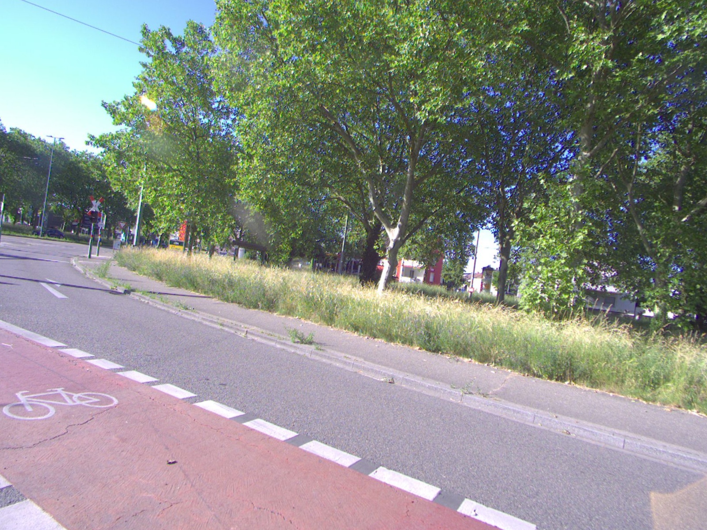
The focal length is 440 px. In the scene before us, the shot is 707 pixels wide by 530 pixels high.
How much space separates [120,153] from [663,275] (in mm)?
26421

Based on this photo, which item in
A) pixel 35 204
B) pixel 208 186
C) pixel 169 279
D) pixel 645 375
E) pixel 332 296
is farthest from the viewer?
pixel 35 204

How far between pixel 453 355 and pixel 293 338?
3.27 metres

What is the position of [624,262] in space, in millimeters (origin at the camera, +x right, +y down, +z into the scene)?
(14638, -106, 23614)

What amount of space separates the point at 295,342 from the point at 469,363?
3.44 m

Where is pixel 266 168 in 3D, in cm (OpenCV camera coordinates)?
(-362, -383, 1819)

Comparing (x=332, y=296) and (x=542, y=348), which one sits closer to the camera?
(x=542, y=348)

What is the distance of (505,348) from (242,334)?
548cm

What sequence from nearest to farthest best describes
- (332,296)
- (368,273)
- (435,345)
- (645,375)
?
(645,375) → (435,345) → (332,296) → (368,273)

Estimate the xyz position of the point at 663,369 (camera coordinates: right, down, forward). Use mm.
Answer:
(5348, 1729, 7507)

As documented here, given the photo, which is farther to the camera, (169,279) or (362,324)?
(169,279)

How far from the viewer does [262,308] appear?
1260 centimetres

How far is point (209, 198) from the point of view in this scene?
2621cm

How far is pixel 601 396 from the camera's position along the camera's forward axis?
22.9 ft

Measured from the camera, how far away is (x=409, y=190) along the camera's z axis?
2129cm

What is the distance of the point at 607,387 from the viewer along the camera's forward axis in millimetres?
7347

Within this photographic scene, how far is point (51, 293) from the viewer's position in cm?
1166

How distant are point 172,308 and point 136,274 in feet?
34.7

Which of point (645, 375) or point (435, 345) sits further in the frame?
point (435, 345)

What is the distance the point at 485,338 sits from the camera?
9.25 metres

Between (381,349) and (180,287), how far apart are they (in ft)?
34.2

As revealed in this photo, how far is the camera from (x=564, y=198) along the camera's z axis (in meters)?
12.7

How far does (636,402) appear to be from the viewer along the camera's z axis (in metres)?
6.88
